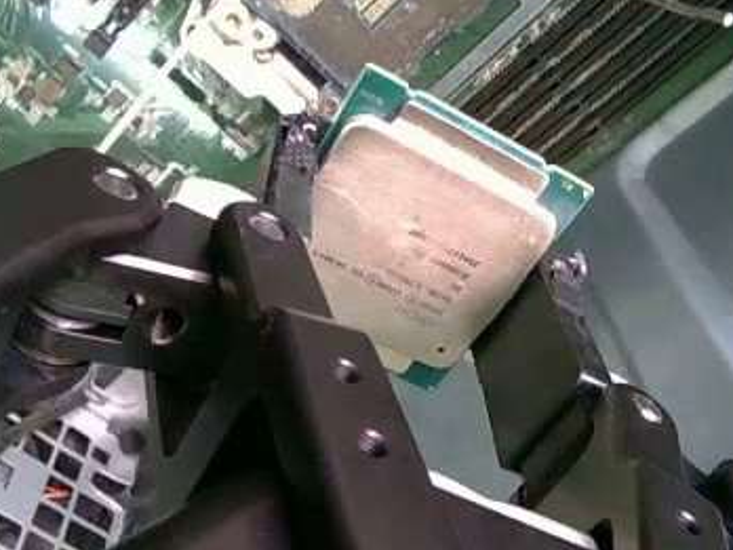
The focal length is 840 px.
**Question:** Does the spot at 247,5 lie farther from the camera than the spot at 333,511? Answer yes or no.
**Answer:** Yes.

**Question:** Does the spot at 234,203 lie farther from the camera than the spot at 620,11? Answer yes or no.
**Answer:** No.

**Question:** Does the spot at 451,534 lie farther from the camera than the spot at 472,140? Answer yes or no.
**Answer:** No.

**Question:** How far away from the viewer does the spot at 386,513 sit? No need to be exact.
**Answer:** 3 inches.

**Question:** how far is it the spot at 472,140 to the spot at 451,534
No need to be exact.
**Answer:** 3 inches.

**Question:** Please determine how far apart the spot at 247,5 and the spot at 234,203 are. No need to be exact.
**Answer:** 5 inches.

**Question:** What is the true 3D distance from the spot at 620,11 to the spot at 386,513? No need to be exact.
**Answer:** 8 inches.

